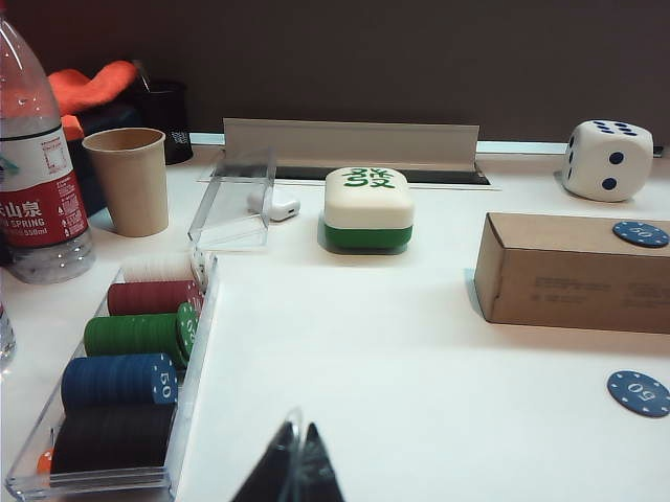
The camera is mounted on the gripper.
1. lateral delta fingertips to the box near column 550, row 271
A: 158 millimetres to the right
B: 158 millimetres to the left
A
2. how far ahead along the gripper direction is the box near column 550, row 271
A: 88 millimetres
B: 236 millimetres
C: 386 millimetres
D: 144 millimetres
B
